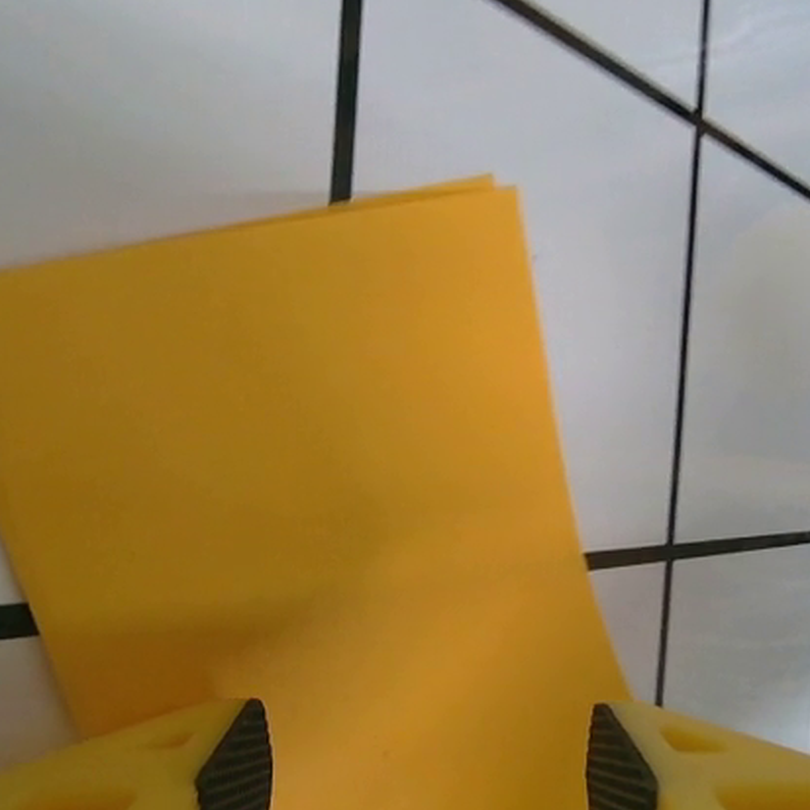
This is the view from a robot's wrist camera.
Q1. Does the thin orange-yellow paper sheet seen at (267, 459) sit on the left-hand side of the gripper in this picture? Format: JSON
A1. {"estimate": true}

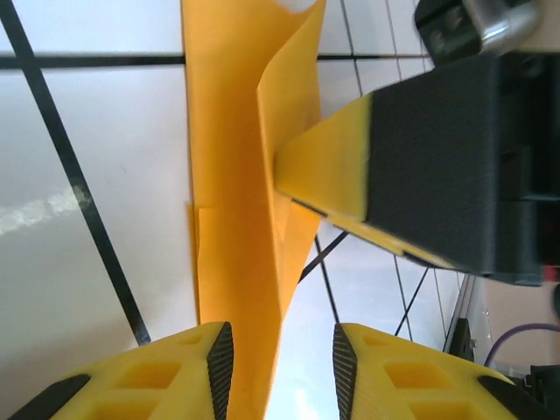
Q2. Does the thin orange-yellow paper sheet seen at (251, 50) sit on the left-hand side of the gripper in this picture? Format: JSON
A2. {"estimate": true}

